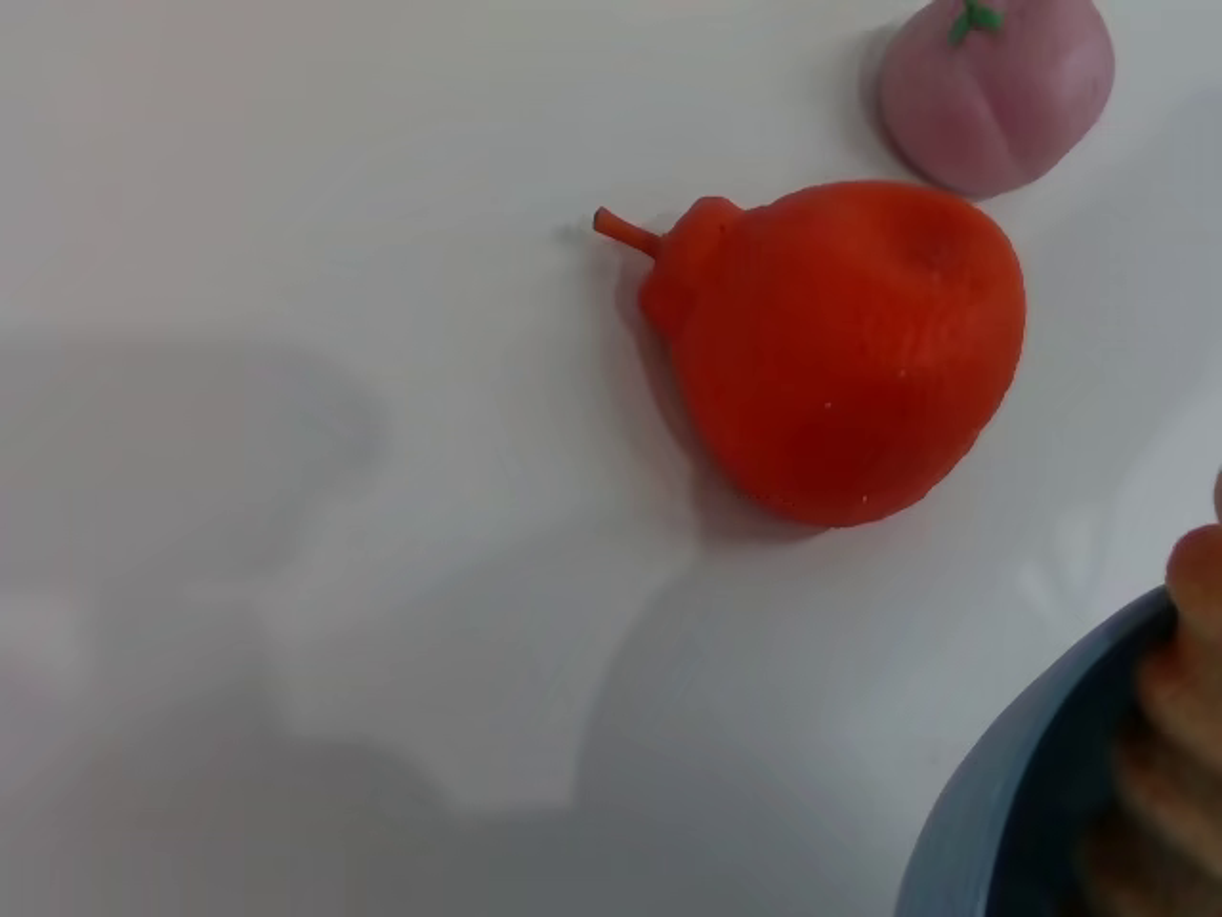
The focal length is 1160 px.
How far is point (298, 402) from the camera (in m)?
0.263
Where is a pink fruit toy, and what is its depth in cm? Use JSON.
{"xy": [993, 79], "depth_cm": 32.8}
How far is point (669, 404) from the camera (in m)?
0.295
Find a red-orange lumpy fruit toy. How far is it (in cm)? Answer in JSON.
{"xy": [841, 352], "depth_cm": 24.8}
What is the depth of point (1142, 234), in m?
0.378
